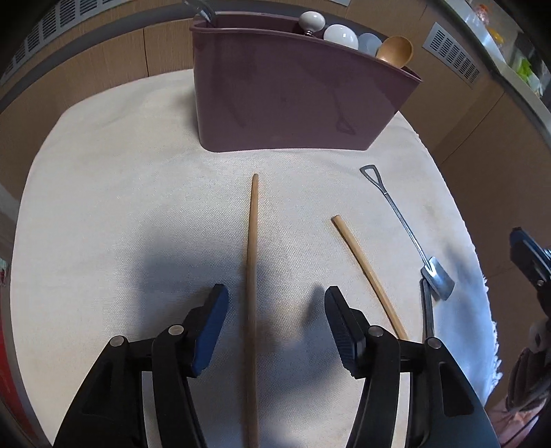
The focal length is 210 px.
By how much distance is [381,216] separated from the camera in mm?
169

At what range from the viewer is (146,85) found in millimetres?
192

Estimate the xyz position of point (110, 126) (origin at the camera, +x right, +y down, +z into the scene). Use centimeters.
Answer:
(-18.0, -11.6, 15.4)

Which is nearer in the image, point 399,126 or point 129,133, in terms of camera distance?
point 129,133

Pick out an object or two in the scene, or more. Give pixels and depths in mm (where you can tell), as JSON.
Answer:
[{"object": "wooden spoon", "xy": [395, 51]}, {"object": "cloth-covered tabletop", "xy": [120, 179], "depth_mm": 135}]

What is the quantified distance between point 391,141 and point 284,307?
229 millimetres

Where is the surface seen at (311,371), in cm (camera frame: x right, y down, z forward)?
(2.2, 8.6, 11.0)

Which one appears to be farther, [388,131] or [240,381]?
[388,131]

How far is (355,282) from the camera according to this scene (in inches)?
5.52

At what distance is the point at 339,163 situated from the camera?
184 millimetres

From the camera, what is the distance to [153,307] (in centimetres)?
10.8

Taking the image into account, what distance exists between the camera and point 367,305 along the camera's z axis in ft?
0.44

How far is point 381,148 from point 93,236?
293mm

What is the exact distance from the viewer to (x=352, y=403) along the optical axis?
0.337 ft

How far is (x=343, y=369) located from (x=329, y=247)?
8.7 centimetres

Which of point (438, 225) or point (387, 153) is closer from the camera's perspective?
point (438, 225)

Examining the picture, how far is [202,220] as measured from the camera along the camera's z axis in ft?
0.45

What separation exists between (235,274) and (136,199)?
94mm
